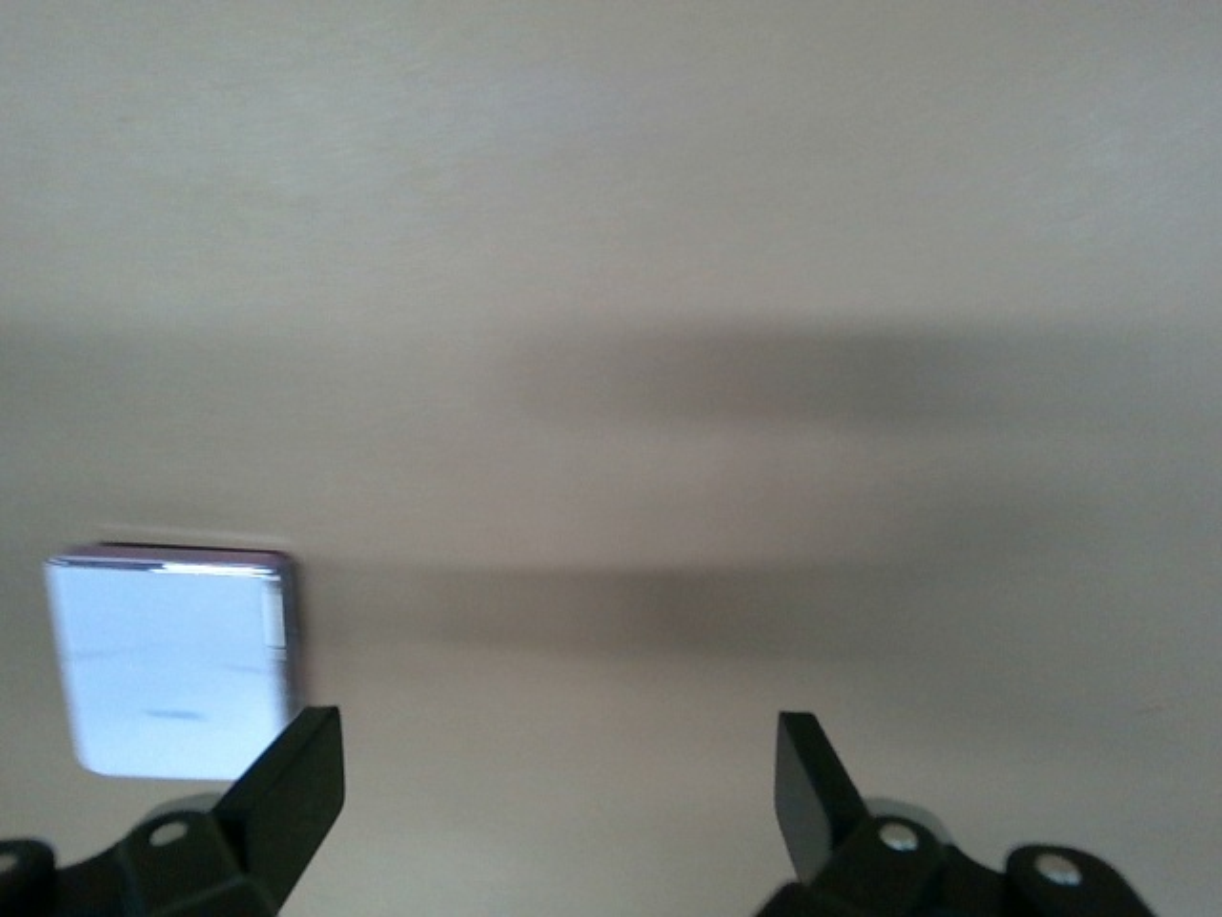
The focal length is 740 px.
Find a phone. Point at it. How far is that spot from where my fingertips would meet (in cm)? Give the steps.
Where the fingertips would meet: pixel (567, 730), depth ≈ 16.4 cm
Phone: pixel (172, 660), depth ≈ 24.8 cm
Forward = object depth - fingertip depth = 24.8 - 16.4 = 8.4 cm
Right of the fingertips ≈ -13.9 cm
Down from the fingertips ≈ 0.7 cm
Straight-line distance = √(forward² + right² + down²) = √(8.4² + (-13.9)² + 0.7²) = 16.3 cm
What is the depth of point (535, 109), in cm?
21.6
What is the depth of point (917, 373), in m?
0.234
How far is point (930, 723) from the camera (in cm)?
26.8
